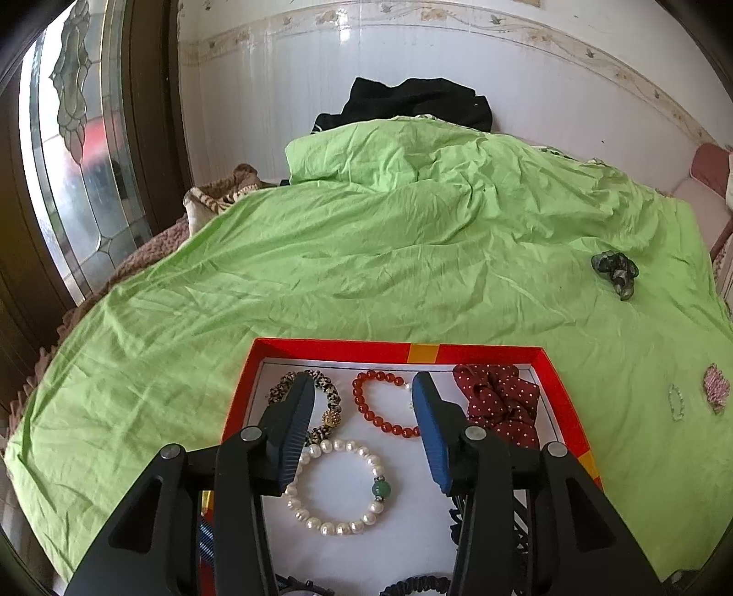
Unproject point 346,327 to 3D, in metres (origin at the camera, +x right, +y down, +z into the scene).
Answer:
(-0.018, 0.021, 0.273)

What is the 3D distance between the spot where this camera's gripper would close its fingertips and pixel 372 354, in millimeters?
99

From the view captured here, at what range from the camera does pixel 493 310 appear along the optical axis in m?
0.309

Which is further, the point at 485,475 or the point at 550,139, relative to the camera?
the point at 550,139

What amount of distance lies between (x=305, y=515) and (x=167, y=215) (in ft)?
3.277

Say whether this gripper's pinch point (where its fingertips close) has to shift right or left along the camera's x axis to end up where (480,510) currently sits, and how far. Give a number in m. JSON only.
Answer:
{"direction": "right", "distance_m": 0.026}

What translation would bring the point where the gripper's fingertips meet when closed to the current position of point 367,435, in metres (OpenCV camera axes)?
(0.002, 0.058, 0.057)

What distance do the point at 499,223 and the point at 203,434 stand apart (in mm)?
516

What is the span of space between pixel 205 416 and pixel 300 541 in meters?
0.120

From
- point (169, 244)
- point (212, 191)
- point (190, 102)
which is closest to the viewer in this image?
point (169, 244)

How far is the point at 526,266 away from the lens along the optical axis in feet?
1.251

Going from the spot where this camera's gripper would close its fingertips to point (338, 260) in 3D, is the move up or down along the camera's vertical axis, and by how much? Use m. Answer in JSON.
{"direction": "up", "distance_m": 0.093}

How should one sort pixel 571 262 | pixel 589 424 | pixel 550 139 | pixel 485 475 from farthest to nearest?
pixel 550 139 → pixel 571 262 → pixel 589 424 → pixel 485 475

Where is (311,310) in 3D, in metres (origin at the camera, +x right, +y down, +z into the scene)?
(-0.054, 0.004, 0.283)

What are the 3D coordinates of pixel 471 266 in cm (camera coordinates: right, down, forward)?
(15.2, -5.6, 37.8)

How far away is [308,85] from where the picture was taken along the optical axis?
630mm

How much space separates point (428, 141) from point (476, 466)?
549 millimetres

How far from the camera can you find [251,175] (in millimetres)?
570

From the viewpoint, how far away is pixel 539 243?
429 mm

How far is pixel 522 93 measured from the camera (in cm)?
51.2

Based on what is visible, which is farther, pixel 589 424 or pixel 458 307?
pixel 458 307

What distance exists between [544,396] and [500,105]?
0.747 m

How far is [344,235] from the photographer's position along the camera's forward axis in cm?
38.7

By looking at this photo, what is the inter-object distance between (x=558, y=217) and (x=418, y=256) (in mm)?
301

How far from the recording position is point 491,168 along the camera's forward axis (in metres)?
0.426

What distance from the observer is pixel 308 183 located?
0.498 meters

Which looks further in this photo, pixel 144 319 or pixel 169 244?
pixel 169 244
